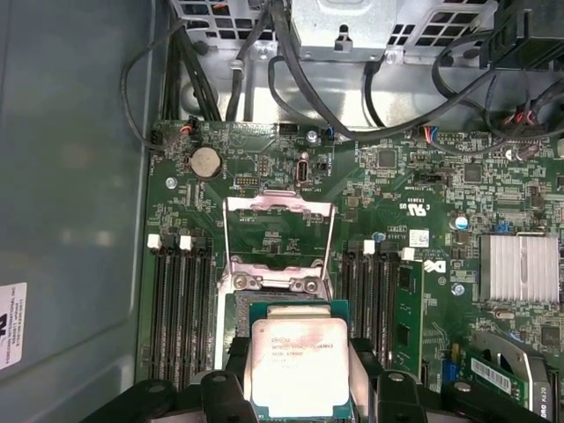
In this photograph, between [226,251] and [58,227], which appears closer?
[58,227]

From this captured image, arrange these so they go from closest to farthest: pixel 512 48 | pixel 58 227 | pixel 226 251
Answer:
pixel 58 227
pixel 512 48
pixel 226 251

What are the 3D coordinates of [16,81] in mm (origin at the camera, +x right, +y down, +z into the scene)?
(-90, -46, 118)

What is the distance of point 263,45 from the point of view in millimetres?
253

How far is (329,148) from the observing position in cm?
23.8

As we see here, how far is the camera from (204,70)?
0.261m

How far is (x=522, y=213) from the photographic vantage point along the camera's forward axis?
0.763 feet

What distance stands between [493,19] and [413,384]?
0.224 meters

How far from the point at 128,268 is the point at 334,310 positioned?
0.444 ft

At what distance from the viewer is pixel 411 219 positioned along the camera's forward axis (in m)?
0.234

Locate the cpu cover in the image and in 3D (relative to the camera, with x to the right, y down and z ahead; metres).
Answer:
(280, 203), at (0.001, -0.008, 0.234)

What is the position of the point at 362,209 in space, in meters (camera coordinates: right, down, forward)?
(0.056, -0.004, 0.235)

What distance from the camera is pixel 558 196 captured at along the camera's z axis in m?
0.233

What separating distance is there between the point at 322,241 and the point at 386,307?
59 millimetres

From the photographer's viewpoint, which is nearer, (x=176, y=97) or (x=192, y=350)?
(x=192, y=350)

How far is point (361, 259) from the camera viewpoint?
226 millimetres

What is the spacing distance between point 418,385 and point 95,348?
163mm

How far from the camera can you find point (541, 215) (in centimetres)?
23.0
